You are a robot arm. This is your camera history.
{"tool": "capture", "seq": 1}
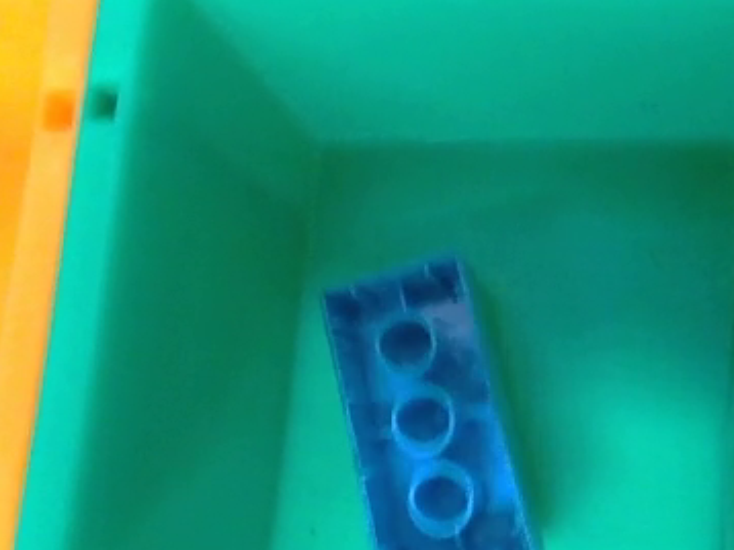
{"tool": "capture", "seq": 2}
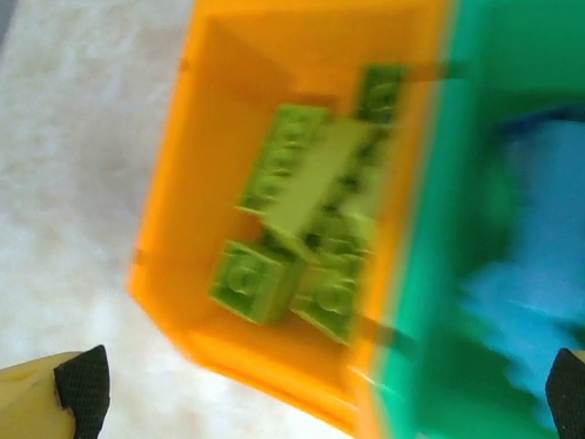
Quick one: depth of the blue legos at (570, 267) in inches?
Close to 5 inches.
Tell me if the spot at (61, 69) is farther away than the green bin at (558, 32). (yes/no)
yes
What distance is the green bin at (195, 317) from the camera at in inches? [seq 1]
Close to 6 inches.
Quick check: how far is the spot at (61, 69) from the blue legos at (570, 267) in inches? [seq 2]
They're about 16 inches apart.
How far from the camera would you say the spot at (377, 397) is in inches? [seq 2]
I'd estimate 6 inches.
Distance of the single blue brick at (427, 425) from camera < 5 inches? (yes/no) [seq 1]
no
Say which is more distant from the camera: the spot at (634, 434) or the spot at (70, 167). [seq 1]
The spot at (634, 434) is the farther one.
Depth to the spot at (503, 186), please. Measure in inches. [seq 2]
Depth: 8 inches.
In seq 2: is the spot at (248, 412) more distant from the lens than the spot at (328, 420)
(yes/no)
yes
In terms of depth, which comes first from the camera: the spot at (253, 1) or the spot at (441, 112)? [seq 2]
The closer one is the spot at (441, 112).
